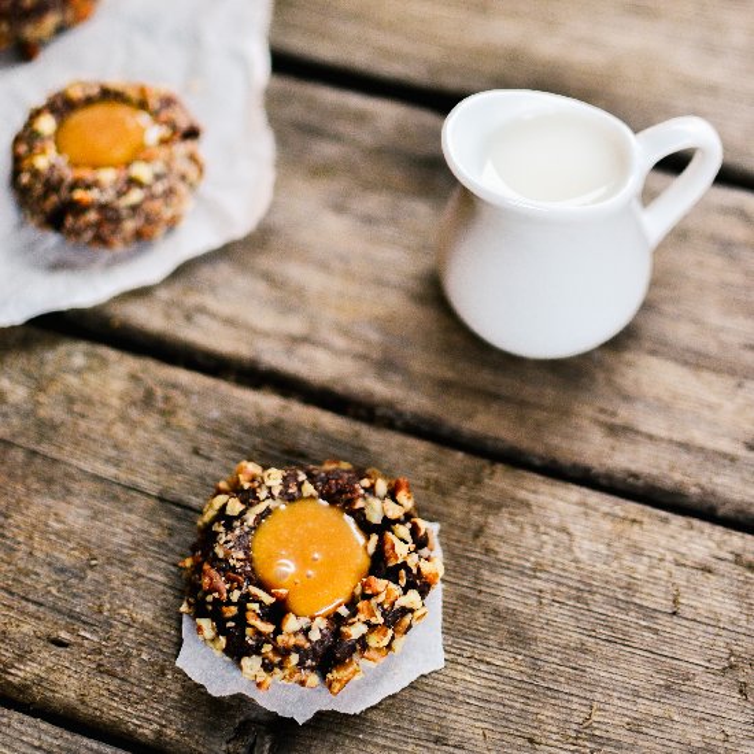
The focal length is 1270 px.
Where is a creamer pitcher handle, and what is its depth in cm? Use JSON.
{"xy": [687, 178], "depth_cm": 31.1}
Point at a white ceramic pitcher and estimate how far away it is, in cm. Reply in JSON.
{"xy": [558, 240], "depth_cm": 29.5}
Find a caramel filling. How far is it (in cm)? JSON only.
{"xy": [310, 555], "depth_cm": 28.7}
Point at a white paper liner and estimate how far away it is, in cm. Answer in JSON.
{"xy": [321, 699], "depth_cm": 28.7}
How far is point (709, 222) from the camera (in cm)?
35.9
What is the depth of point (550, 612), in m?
0.302
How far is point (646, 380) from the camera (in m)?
0.333
